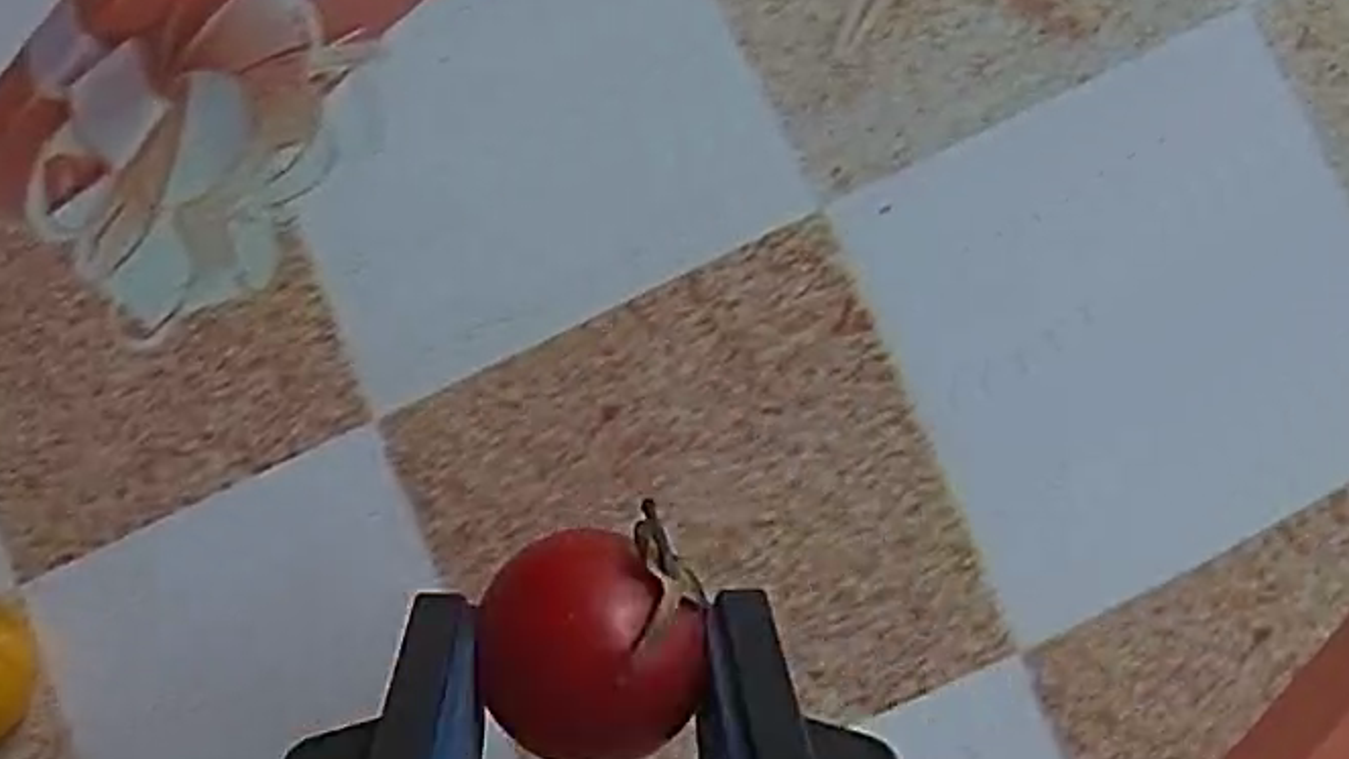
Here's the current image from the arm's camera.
The real width of the red tomato at [572, 672] is roughly 2.2 cm.
Measured from the camera, the red tomato at [572, 672] is 10.5 cm away.
